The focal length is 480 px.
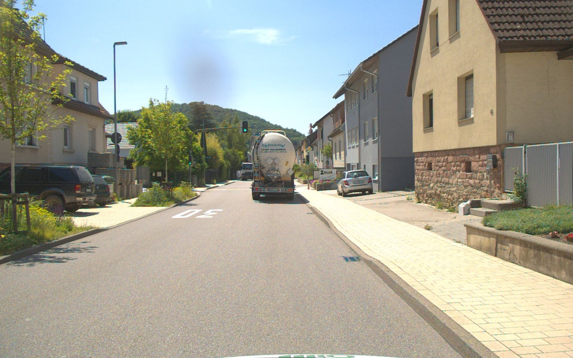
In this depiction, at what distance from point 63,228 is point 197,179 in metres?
40.1

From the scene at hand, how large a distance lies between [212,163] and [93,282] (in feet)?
205

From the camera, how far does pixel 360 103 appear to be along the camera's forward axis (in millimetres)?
34448

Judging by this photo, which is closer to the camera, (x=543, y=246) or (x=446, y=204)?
(x=543, y=246)

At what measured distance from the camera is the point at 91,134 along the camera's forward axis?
31.7 metres

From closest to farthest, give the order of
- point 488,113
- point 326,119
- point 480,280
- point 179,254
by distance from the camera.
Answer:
point 480,280, point 179,254, point 488,113, point 326,119

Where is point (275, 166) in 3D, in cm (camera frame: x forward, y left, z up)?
(2657, 84, 49)

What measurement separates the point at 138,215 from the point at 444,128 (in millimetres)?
11710

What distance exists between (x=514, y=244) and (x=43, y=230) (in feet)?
31.8

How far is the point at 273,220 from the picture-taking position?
55.3ft

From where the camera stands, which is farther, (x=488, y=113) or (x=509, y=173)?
(x=488, y=113)

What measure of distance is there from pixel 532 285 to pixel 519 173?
7068 millimetres

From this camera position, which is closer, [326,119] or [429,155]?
[429,155]

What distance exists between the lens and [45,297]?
20.3ft

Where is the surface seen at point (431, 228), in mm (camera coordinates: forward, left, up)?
(11650, -3396, -1219)

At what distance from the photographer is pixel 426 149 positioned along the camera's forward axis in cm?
1942

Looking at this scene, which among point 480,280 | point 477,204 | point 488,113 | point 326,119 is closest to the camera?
point 480,280

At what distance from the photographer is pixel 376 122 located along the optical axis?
29.9 meters

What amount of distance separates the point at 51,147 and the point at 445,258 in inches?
921

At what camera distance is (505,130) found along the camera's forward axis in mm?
13107

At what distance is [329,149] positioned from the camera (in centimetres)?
5363

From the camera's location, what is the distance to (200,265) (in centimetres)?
836

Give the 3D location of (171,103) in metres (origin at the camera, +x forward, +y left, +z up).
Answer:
(26.34, 6.53, 3.81)
